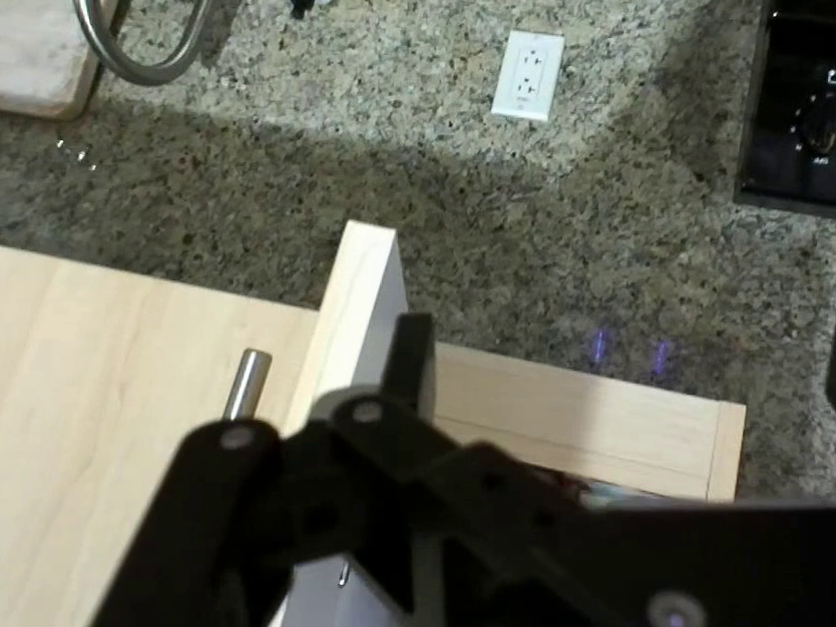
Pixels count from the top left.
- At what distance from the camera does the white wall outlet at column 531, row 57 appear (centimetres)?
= 88.1
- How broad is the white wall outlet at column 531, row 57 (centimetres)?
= 6.8
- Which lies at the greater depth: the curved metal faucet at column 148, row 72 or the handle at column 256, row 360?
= curved metal faucet
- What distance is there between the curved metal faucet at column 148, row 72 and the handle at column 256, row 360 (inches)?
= 18.3
